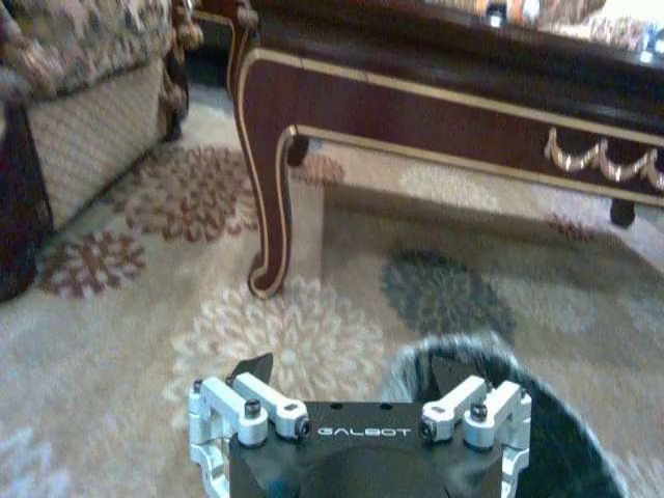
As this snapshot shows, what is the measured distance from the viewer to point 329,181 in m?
1.34

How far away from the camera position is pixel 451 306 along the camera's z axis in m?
0.90

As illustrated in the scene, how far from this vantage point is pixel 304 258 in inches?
37.14

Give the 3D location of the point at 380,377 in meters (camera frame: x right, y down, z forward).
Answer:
(0.091, 0.195, 0.693)

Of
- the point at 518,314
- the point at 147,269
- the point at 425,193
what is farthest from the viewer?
the point at 425,193

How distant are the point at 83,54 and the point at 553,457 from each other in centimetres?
95.9

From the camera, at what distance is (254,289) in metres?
0.79

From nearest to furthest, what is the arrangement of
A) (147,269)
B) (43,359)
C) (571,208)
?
(43,359)
(147,269)
(571,208)

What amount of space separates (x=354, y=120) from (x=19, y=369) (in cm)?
67.1

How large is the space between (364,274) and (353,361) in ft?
0.87

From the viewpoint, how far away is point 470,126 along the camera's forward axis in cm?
65.5

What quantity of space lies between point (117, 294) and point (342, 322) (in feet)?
1.64

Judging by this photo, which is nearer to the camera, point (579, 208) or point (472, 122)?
point (472, 122)

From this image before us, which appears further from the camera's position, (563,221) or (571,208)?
(571,208)

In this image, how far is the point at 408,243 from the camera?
1.10 metres

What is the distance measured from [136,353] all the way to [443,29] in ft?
2.31

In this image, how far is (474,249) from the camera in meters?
1.15

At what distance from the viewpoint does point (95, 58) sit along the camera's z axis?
74.0 centimetres

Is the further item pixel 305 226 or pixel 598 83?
pixel 305 226

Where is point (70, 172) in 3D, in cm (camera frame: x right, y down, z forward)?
(-62.7, -13.8, 78.8)

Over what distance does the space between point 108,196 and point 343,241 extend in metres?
0.71

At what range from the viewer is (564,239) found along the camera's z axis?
1.36 m

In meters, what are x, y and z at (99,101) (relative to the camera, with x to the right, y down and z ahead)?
(-0.601, -0.284, 0.849)
